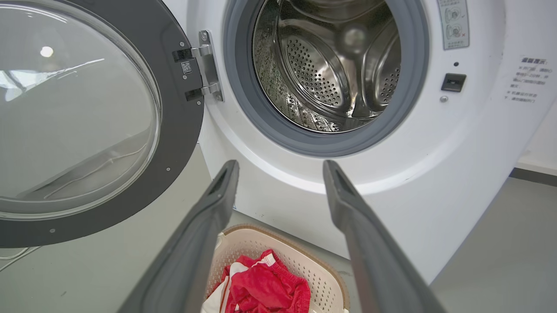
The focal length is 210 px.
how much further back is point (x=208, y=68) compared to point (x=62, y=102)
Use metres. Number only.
0.121
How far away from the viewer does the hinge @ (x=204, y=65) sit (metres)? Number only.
0.431
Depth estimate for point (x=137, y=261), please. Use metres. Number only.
0.631
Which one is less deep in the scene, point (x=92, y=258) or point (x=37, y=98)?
point (x=37, y=98)
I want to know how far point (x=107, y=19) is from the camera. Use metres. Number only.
0.305
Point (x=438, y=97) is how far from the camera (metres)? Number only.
0.284
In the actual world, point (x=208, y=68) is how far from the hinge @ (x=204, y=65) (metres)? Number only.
0.009
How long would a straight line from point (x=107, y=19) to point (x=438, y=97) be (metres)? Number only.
0.483
